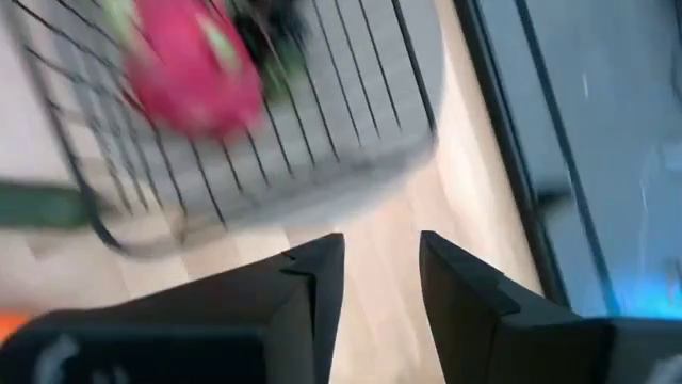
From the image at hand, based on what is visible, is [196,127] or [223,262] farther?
[223,262]

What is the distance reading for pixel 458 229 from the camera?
1.372ft

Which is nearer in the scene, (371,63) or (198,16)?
(198,16)

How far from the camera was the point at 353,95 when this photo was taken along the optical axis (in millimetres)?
365

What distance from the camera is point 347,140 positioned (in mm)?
365

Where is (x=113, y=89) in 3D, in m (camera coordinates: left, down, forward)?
(0.188, -0.085, 0.284)

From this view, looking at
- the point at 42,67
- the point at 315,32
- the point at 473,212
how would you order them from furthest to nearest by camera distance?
1. the point at 473,212
2. the point at 315,32
3. the point at 42,67

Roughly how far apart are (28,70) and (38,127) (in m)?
0.04

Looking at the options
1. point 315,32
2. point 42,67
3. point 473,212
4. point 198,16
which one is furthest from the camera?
point 473,212

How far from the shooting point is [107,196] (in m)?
0.28

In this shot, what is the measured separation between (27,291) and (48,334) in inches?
12.30

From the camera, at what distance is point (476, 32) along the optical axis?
0.42m

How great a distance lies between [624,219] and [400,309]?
43.5 centimetres

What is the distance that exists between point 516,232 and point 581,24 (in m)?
0.34

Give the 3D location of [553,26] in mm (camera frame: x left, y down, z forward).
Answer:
(-314, -241, 498)

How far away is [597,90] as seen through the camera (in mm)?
532

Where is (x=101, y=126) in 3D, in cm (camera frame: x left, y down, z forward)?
(19.5, -5.3, 28.0)

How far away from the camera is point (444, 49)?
1.369 feet

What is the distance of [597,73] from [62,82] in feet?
2.25

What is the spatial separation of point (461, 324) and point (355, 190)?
29.7 cm

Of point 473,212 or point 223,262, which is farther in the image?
point 473,212

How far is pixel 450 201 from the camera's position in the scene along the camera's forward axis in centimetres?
41.4

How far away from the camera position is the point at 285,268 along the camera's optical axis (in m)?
0.07
